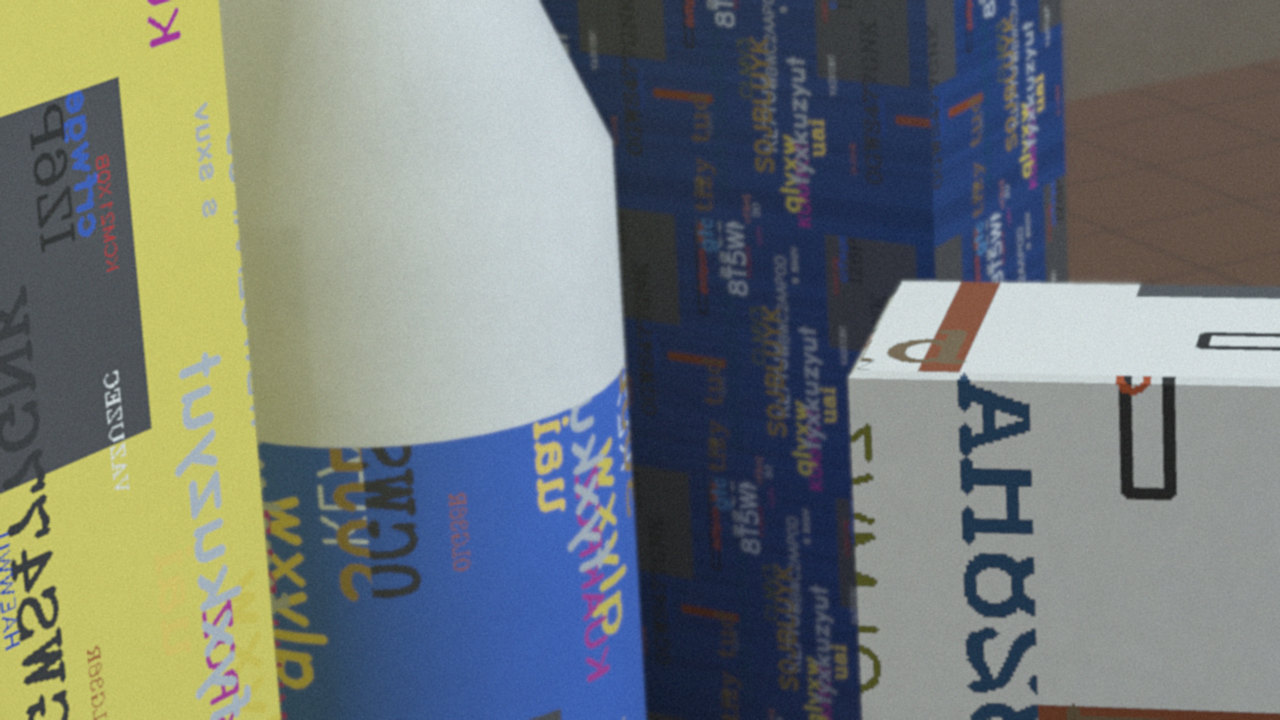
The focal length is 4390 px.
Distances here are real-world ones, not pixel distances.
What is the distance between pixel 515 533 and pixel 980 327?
5.14 inches

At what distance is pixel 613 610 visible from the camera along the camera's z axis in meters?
0.717

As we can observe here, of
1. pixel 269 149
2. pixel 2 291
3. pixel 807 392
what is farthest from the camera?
pixel 807 392

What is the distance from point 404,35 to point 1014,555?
0.153 meters

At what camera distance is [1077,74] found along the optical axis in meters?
3.444

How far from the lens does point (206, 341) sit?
0.574 meters

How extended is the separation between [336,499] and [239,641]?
0.335 feet

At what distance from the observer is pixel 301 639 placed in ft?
2.293

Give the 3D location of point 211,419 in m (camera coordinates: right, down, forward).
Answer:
(-0.056, 0.008, 0.577)

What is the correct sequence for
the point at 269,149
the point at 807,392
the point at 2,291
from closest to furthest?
the point at 2,291 → the point at 269,149 → the point at 807,392

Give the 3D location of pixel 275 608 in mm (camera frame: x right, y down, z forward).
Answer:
(-58, 40, 699)

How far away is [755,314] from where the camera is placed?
2.620ft

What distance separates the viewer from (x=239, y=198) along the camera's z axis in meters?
0.680

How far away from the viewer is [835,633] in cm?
81.0

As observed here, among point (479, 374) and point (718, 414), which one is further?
point (718, 414)

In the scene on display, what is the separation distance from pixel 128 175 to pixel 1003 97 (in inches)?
10.48

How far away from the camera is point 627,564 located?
721mm

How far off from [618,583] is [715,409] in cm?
9.8

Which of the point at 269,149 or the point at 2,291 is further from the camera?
the point at 269,149

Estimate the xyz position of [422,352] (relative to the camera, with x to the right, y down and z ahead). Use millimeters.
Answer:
(-34, -1, 681)

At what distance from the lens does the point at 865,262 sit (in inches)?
30.80

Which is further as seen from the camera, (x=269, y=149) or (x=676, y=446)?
(x=676, y=446)

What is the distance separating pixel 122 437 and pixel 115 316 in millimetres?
16
